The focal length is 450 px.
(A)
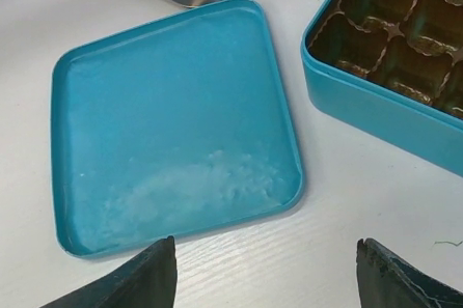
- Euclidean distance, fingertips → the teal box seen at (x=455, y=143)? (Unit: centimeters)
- 16.7 cm
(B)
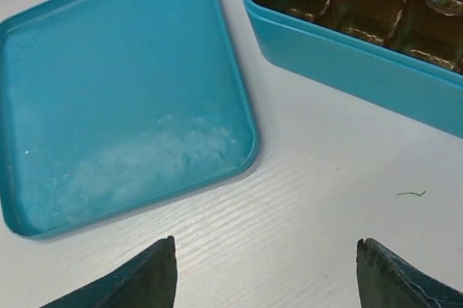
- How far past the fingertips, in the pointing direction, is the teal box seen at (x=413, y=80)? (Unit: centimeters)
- 11.9 cm
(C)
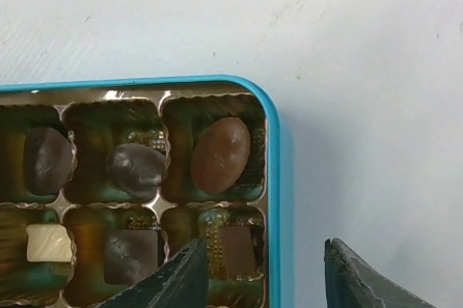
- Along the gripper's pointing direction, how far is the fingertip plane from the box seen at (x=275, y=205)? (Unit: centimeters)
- 2.2 cm
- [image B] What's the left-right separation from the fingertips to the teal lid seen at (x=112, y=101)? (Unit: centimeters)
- left 11.2 cm
